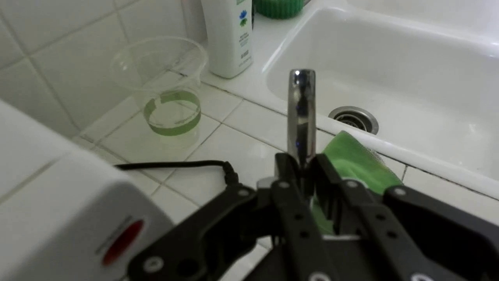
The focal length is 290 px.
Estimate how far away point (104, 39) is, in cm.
34.5
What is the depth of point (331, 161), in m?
0.319
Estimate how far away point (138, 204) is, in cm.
9.5
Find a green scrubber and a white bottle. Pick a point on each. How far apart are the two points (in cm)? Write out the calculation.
Green scrubber: at (357, 163), depth ~ 32.2 cm
White bottle: at (227, 13), depth ~ 36.7 cm
Gap in the image plane ~ 24.1 cm
Depth gap = 36.7 - 32.2 = 4.5 cm
Distance = sqrt(gap in the image plane**2 + depth gap**2) = sqrt(24.1**2 + 4.5**2) = 24.5 cm
